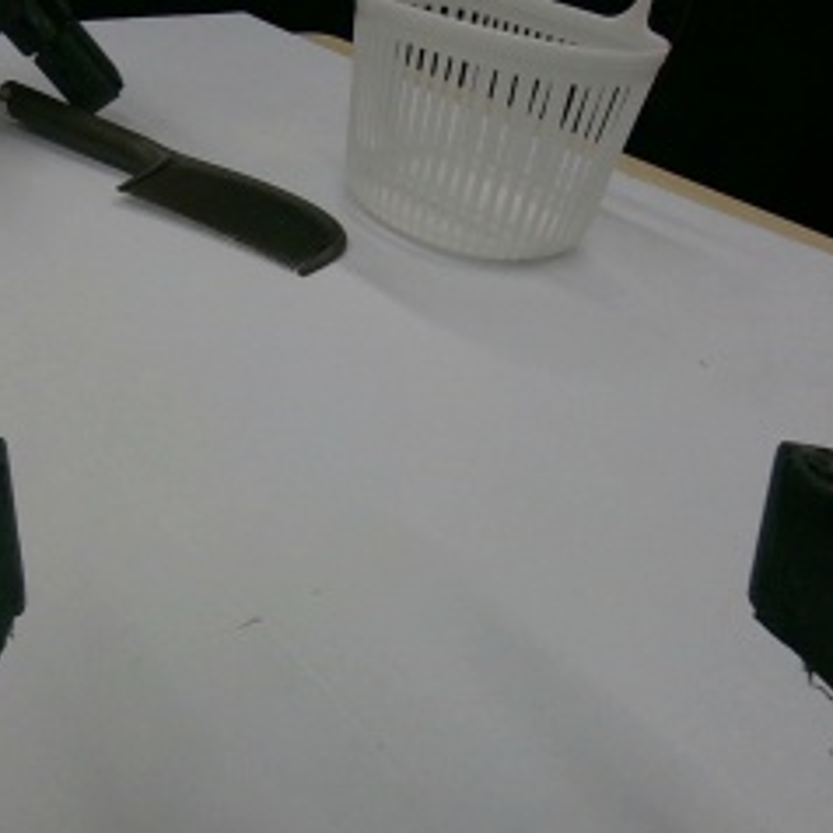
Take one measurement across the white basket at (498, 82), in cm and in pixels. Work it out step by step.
Real size ≈ 12.1 cm
Opposite edges: (351, 129), (628, 129)
Apparent size = 628 − 351 = 277 px
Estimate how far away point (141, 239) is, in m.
0.33
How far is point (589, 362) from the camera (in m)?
0.29
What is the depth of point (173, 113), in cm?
46.1
